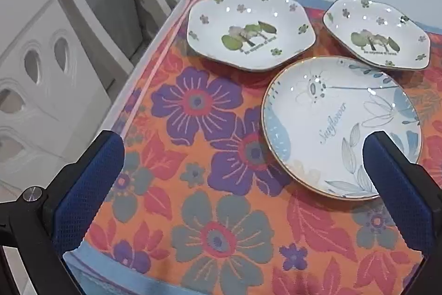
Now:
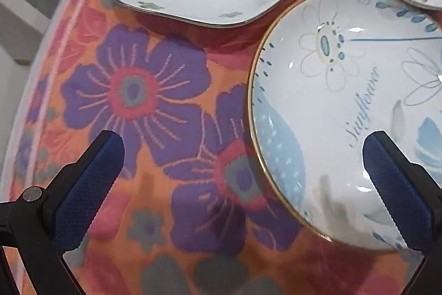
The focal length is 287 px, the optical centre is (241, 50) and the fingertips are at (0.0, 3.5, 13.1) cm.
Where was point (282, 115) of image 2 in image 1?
[281, 121]
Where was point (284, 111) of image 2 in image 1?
[283, 119]
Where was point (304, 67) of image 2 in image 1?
[297, 99]
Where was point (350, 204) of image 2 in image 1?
[317, 174]
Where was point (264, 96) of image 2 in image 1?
[271, 108]
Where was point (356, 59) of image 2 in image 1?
[332, 98]
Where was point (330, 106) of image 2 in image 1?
[311, 121]
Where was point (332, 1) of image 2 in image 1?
[319, 62]
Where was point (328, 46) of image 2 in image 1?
[315, 89]
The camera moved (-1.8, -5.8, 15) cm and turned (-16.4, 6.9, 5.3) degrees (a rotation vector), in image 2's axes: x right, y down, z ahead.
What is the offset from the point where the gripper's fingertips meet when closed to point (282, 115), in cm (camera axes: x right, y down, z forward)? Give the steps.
Match in image 1: (281, 121)
Lens distortion: small
With the camera's turn undone = (281, 121) rotated by (16.4, -6.9, -5.3) degrees = (248, 35)
Parallax in y = 35 - 115 = -80 px
Pixels from centre = 35 - 50 = -15 px
Depth = (focal length * move down - pixels from centre * move ahead) / parallax = (287 * (-5.8) - (-15) * 15) / (-80) = (-1664.6 - (-225)) / (-80) = -1439.6 / (-80) = 18.0 cm
Right of the camera = (x - centre x) * depth / focal length = (282 - 241) * 18.0 / 287 = 2.6 cm
Down from the camera = (y - centre y) * depth / focal length = (115 - 50) * 18.0 / 287 = 4.1 cm
From the fingertips = (right, down, depth) - fingertips = (2.6, 4.1, 18.0) - (0.0, 3.5, 13.1) = (2.6, 0.6, 4.9) cm
Would closing now pinch that exact spot? no
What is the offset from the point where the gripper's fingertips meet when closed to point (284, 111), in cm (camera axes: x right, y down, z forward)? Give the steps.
Match in image 1: (283, 119)
Lens distortion: small
With the camera's turn undone = (283, 119) rotated by (16.4, -6.9, -5.3) degrees = (250, 33)
Parallax in y = 33 - 111 = -78 px
Pixels from centre = 33 - 50 = -17 px
Depth = (focal length * move down - pixels from centre * move ahead) / parallax = (287 * (-5.8) - (-17) * 15) / (-78) = (-1664.6 - (-255)) / (-78) = -1409.6 / (-78) = 18.1 cm
Right of the camera = (x - centre x) * depth / focal length = (284 - 241) * 18.1 / 287 = 2.7 cm
Down from the camera = (y - centre y) * depth / focal length = (111 - 50) * 18.1 / 287 = 3.8 cm
From the fingertips = (right, down, depth) - fingertips = (2.7, 3.8, 18.1) - (0.0, 3.5, 13.1) = (2.7, 0.3, 5.0) cm
Would closing now pinch that exact spot? no
